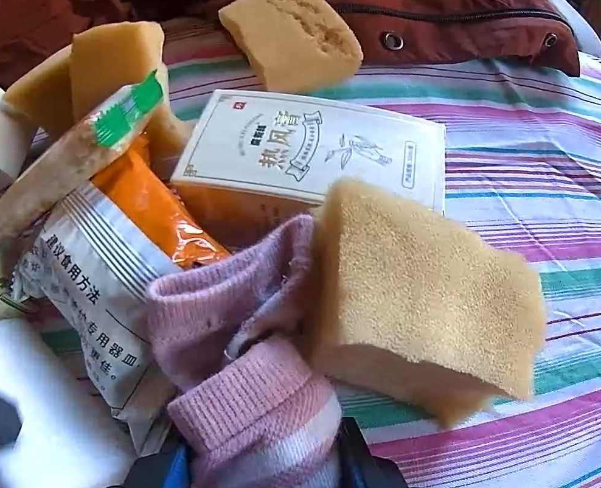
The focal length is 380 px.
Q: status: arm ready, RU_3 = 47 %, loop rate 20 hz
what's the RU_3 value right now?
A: RU_3 is at 47 %.
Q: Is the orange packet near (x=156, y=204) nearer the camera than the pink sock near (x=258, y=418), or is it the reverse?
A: I'd say the pink sock.
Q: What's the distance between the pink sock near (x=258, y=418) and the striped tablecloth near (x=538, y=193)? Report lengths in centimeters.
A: ~18.0 cm
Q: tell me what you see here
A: a gripper is at a pink knitted sock, with spongy yellow-tan pieces, a white box and some snack-like packets lying around it on striped fabric.
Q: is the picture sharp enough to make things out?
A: yes, it's a little soft but most things are easy to make out.
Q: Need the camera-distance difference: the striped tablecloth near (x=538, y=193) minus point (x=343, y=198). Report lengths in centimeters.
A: About 8.6 cm further away.
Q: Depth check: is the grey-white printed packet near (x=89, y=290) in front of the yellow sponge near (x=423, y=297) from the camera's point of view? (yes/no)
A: No.
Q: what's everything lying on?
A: a colorful striped cloth
